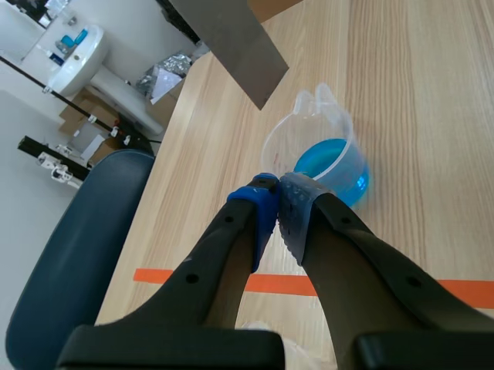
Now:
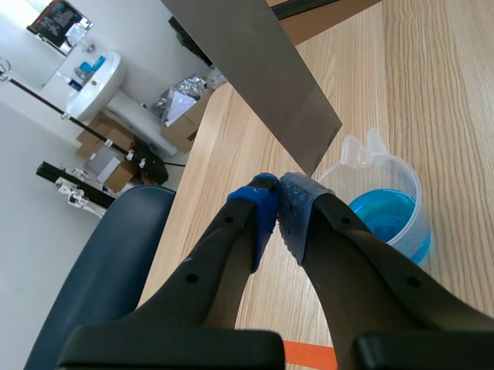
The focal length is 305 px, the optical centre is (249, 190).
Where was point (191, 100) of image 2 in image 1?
[177, 78]
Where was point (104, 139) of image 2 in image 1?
[88, 115]
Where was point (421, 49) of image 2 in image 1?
[379, 19]
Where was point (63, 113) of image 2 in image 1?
[45, 87]
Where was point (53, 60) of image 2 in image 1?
[33, 33]
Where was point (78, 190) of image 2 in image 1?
[62, 165]
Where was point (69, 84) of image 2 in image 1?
[51, 58]
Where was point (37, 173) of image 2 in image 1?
[19, 148]
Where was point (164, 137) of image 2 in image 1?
[149, 115]
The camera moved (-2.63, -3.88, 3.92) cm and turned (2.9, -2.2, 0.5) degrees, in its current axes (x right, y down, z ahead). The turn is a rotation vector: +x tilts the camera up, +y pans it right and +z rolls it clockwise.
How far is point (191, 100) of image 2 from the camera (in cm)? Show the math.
Match in image 1: (177, 78)
Lens distortion: small
With the camera's turn undone = (177, 78) rotated by (-2.9, 2.2, -0.5) degrees = (189, 97)
Parallax in y = 97 - 100 = -3 px, too small to triangulate
Estimated depth ~ 204.8 cm
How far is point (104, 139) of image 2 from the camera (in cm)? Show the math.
Match in image 1: (88, 115)
Lens distortion: small
With the camera's turn undone = (88, 115) rotated by (-2.9, 2.2, -0.5) degrees = (104, 134)
Parallax in y = 134 - 139 = -5 px, too small to triangulate
Estimated depth ~ 170.0 cm
